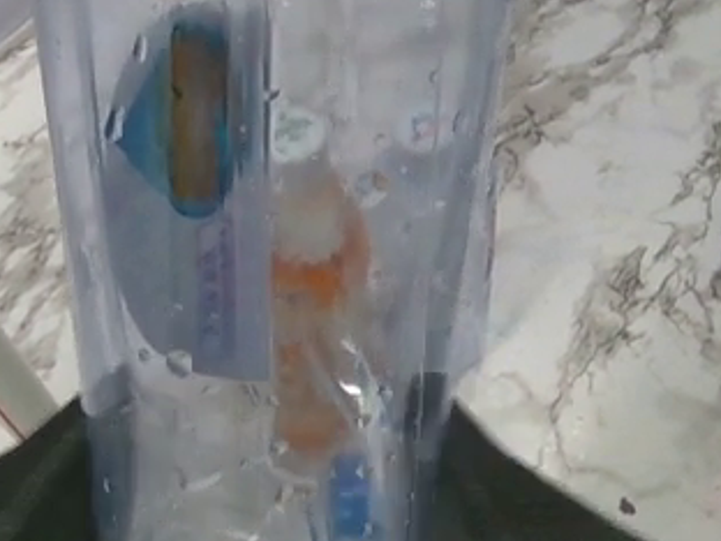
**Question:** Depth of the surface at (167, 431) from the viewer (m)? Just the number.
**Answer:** 0.113

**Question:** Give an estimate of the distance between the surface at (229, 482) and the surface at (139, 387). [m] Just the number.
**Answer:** 0.017

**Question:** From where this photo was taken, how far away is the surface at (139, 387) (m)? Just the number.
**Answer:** 0.112

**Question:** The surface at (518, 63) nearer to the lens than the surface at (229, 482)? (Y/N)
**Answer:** N

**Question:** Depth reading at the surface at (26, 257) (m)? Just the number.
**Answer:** 0.588

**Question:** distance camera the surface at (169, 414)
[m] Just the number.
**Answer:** 0.112

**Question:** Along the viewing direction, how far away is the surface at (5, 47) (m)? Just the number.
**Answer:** 0.714

